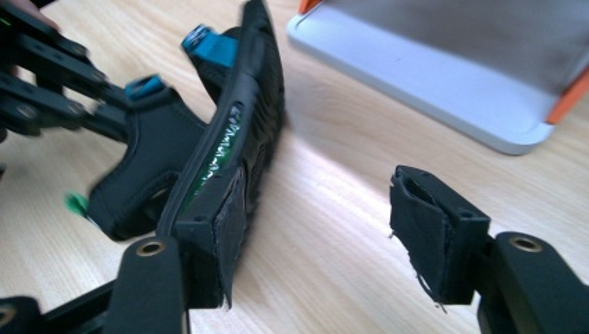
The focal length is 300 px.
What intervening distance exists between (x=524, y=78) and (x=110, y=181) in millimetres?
308

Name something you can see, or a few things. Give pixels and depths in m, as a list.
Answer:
- sandal [236,125]: 0.161 m

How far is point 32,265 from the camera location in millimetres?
214

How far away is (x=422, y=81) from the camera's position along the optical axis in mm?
249

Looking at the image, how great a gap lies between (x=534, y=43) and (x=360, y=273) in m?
0.250

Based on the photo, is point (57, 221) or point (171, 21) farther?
point (171, 21)

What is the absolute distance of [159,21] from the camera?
349mm

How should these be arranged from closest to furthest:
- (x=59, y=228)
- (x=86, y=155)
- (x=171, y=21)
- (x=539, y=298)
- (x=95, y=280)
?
(x=539, y=298) → (x=95, y=280) → (x=59, y=228) → (x=86, y=155) → (x=171, y=21)

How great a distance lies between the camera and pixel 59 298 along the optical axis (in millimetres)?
200

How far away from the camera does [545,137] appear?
208mm

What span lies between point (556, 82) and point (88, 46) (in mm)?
454

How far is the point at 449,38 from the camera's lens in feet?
0.898

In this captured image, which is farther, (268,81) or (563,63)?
(563,63)

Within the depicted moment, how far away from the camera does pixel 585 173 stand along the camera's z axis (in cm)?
20.7

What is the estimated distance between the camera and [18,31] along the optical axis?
179 millimetres

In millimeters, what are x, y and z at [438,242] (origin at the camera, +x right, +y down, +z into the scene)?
(36, 19, 75)

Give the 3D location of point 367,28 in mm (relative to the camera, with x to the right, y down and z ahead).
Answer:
(71, -134, 293)

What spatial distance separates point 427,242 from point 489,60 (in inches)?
9.57
